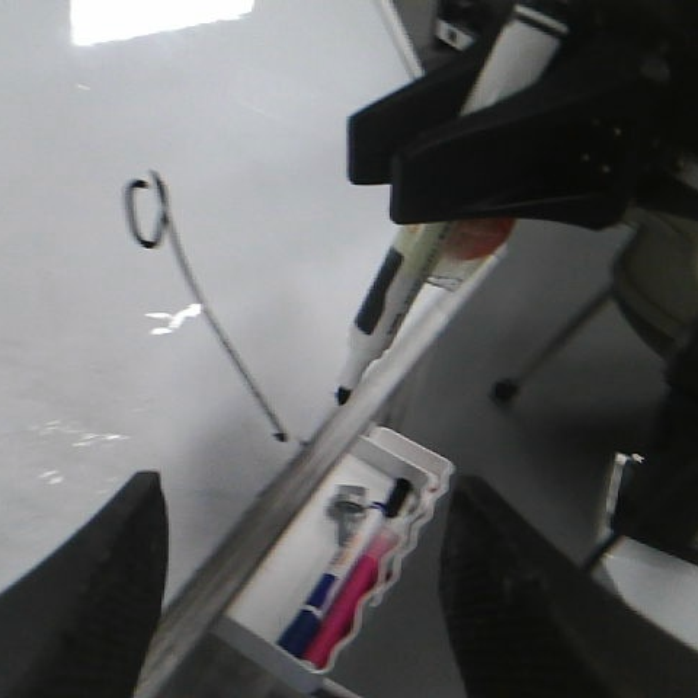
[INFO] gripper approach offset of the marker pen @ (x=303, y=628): 10 inches
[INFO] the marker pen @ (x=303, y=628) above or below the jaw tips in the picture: below
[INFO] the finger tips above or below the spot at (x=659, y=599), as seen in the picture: above
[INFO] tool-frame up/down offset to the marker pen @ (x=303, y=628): 11 inches down
